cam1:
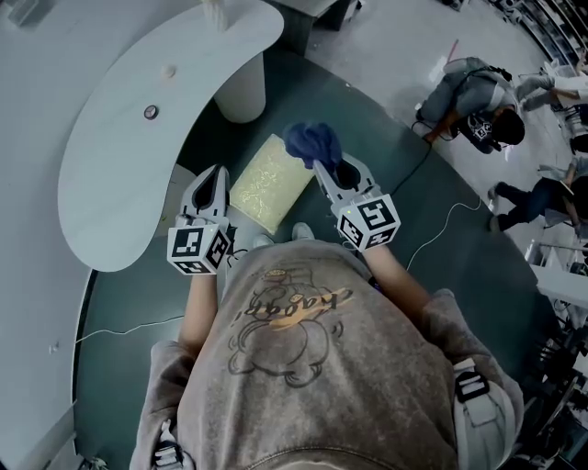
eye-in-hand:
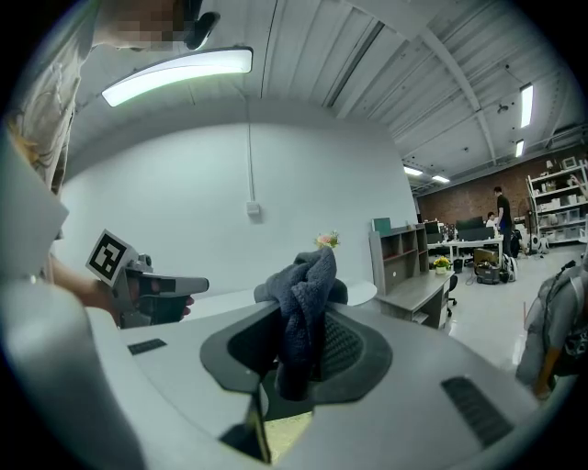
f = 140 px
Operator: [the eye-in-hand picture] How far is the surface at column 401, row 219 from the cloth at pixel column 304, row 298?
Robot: roughly 182.9 cm
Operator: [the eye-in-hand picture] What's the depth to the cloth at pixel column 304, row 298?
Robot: Looks like 8.7 cm.
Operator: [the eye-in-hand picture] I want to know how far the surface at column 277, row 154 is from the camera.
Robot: Depth: 109.0 cm.
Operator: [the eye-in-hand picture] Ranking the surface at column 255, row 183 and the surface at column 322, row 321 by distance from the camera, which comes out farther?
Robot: My answer is the surface at column 255, row 183.
